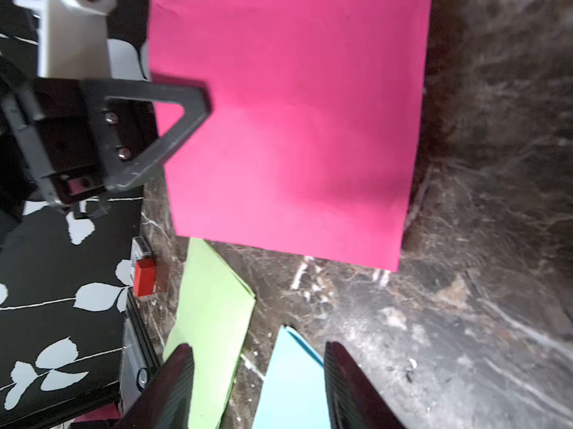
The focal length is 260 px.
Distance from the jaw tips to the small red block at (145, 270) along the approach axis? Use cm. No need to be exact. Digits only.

30

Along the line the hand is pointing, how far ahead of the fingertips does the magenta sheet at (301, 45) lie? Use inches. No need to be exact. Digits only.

3

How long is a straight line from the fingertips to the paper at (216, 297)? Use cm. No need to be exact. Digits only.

21

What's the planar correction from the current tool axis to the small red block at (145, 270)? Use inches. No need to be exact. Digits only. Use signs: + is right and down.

(-8, 8)

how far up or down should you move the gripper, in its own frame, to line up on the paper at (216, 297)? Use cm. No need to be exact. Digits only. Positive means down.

14

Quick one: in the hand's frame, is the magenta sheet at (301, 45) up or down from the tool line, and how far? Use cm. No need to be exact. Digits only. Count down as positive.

-10

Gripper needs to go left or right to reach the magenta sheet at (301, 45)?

right

